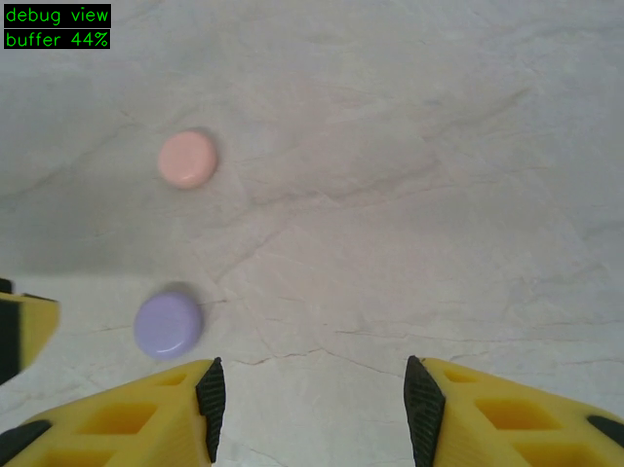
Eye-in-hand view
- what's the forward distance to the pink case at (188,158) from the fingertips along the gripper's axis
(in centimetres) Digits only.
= 23.7
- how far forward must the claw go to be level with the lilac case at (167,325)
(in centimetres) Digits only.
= 15.1
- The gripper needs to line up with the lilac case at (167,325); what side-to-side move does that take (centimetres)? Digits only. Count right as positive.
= -10.3
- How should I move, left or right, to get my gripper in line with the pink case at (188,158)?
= left
